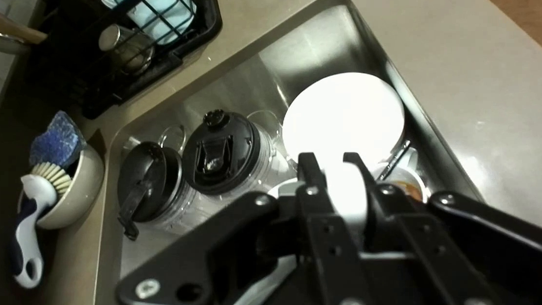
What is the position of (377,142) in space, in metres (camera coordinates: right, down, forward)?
(0.132, -0.012, 0.445)

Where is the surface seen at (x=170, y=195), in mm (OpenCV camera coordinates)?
(-116, 49, 410)

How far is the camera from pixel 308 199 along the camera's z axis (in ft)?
0.405

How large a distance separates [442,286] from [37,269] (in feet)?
1.627

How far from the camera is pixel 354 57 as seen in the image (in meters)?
0.515

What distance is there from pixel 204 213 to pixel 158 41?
0.260 metres

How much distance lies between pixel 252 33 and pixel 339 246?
42.7cm

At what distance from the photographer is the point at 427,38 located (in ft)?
1.077

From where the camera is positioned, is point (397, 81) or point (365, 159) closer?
point (397, 81)

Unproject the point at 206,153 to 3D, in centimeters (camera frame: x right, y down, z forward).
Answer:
(-7.1, 0.1, 38.9)

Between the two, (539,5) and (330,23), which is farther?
(539,5)

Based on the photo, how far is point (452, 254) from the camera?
0.293 feet

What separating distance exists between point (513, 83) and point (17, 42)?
0.625 metres

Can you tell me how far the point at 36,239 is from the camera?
44.4cm

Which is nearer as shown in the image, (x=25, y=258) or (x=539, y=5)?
(x=25, y=258)

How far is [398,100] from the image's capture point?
17.84 inches

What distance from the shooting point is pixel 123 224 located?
0.424 meters

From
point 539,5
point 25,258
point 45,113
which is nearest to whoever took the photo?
point 25,258

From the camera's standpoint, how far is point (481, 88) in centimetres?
28.1

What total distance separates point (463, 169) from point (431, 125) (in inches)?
1.84

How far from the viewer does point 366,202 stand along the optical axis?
13.1 cm

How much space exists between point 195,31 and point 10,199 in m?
0.358

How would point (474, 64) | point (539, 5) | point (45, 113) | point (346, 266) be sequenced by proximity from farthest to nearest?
point (539, 5)
point (45, 113)
point (474, 64)
point (346, 266)
